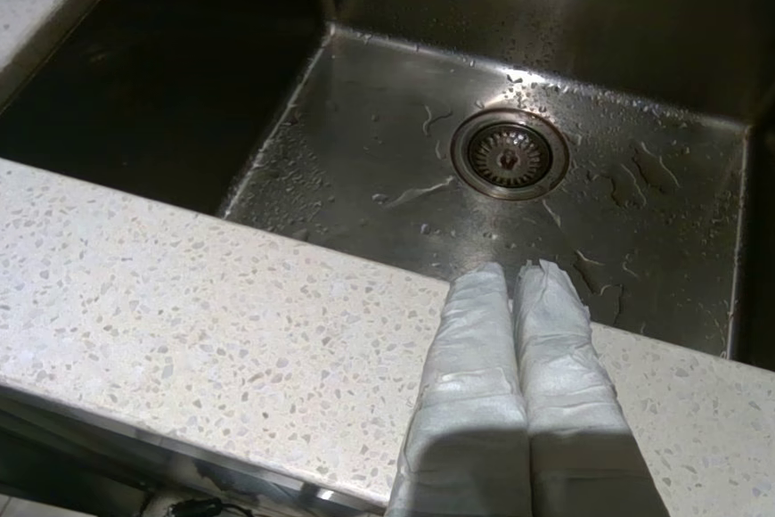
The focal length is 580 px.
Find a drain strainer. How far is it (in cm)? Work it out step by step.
Position in the image: (509, 151)
Opposite edges: (452, 154), (566, 154)
Size in the image = 566 - 452 = 114 px
Real size ≈ 11.8 cm
Depth = focal length * real size / size in the image = 580 * 11.8 / 114 = 60.0 cm
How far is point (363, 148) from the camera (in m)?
0.586
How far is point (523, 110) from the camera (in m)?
0.611
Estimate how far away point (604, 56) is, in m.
0.591
